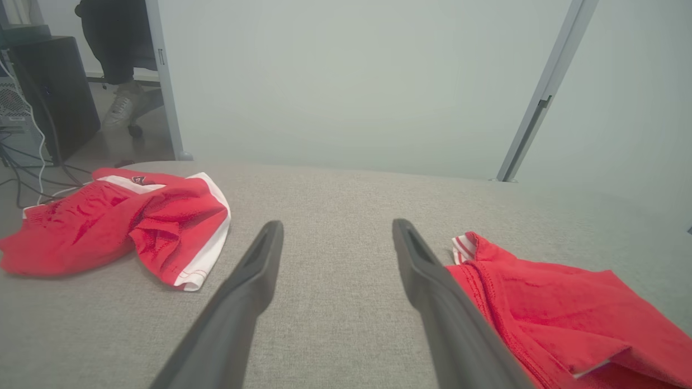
Input: I'd like to know which is nearer the camera: the spot at pixel [162, 327] or the spot at pixel [539, 66].
Output: spot at pixel [162, 327]
Input: What's the 3D distance the spot at pixel [162, 327] to the spot at pixel [48, 9], in cm? Round it.
Output: 316
Input: What distance separates the spot at pixel [456, 82] from the camera, in cm? Round it.
Output: 74
Input: For this image, determine the depth of the spot at pixel [48, 9]. [cm] Round it.
Output: 196
